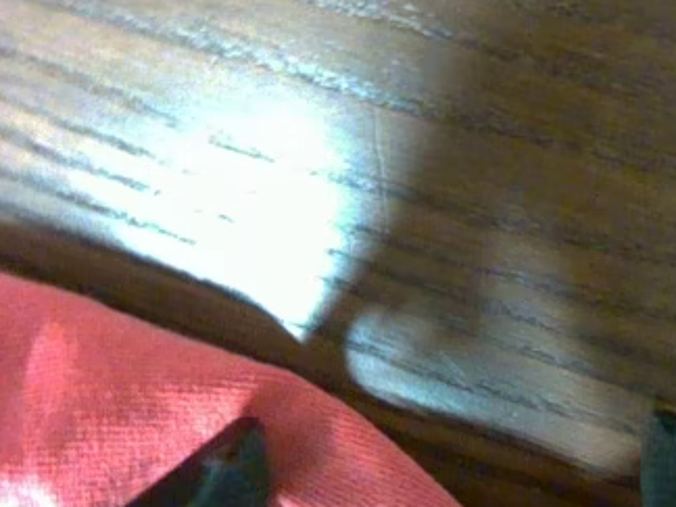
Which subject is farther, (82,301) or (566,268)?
(82,301)

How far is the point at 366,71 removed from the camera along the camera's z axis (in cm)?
8.7

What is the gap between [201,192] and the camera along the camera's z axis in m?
0.099

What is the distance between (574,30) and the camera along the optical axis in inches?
3.07

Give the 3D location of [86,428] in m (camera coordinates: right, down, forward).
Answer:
(-0.034, 0.024, 0.101)

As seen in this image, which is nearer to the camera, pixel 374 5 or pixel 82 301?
pixel 374 5

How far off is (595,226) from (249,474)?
5.5 centimetres

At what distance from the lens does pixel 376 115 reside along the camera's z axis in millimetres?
89

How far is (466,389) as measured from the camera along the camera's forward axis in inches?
3.88

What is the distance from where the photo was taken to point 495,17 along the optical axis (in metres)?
0.080

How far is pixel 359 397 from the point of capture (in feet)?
0.341

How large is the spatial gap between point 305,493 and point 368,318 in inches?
0.99

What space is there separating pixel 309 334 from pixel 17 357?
41 millimetres

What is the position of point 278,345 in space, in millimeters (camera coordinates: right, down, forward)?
(-8, 14, 105)

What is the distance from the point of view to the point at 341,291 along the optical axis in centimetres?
9.9

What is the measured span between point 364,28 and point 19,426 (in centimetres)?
7.3

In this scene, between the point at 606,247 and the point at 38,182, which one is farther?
the point at 38,182

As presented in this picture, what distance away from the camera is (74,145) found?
102mm

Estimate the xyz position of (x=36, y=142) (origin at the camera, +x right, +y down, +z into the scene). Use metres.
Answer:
(-0.042, -0.016, 0.104)
